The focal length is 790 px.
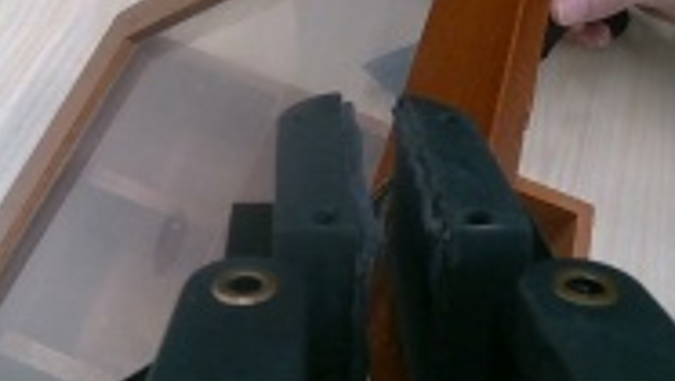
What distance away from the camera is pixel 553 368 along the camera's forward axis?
0.223ft

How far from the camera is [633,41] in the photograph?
0.439 metres

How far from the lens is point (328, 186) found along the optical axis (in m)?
0.087

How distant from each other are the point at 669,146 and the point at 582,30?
0.075 metres

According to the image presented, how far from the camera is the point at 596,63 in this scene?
1.395 ft

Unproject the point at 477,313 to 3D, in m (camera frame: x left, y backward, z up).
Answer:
(-0.014, -0.081, -0.012)

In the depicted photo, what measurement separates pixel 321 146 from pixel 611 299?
0.038m

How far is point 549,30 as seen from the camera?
396 millimetres

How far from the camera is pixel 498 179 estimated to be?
0.088 metres

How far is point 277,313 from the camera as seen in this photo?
0.231ft

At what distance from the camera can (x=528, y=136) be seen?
1.287ft

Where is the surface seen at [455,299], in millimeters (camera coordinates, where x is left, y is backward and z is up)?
(-12, -80, -11)

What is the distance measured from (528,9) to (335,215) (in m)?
0.080

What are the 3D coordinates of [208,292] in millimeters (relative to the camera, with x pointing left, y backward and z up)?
(12, -73, -9)

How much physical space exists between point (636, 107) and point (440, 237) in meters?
0.371

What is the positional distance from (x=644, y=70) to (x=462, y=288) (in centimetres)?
39.0

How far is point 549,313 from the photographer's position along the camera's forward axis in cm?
7.2
